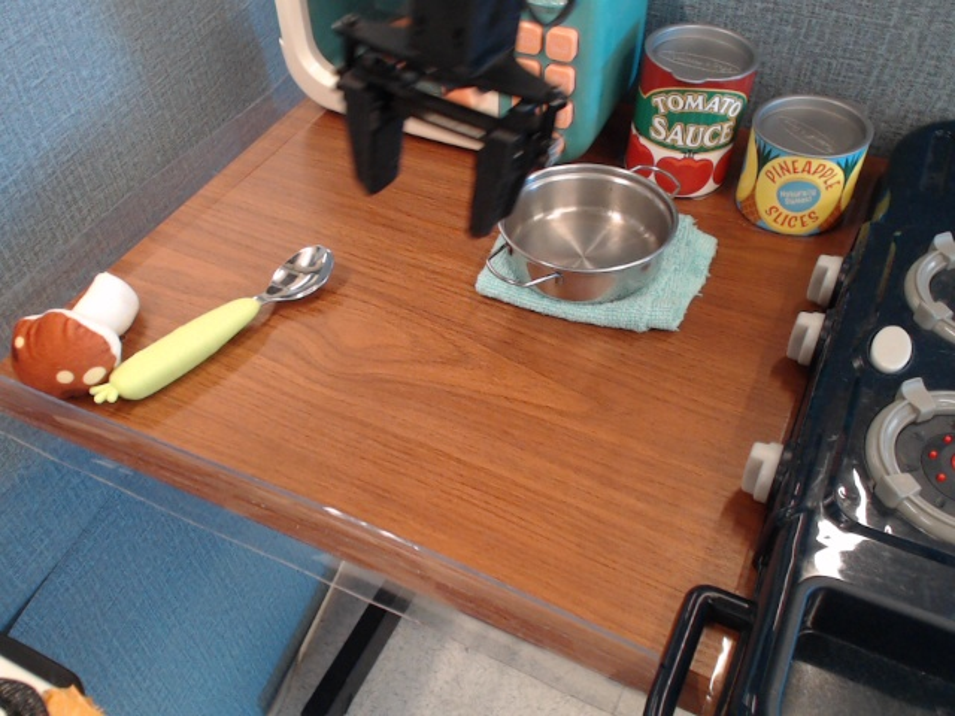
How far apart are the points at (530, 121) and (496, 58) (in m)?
0.033
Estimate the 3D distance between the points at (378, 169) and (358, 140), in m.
0.017
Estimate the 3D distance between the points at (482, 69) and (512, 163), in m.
0.038
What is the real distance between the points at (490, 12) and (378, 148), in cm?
7.9
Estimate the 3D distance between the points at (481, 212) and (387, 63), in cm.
7.3
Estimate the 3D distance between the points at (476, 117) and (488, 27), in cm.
3.5
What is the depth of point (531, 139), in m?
0.354
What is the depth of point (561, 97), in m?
0.343
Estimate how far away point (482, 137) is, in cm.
36.3
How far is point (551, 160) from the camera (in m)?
0.359
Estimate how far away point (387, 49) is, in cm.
35.6
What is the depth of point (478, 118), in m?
0.361
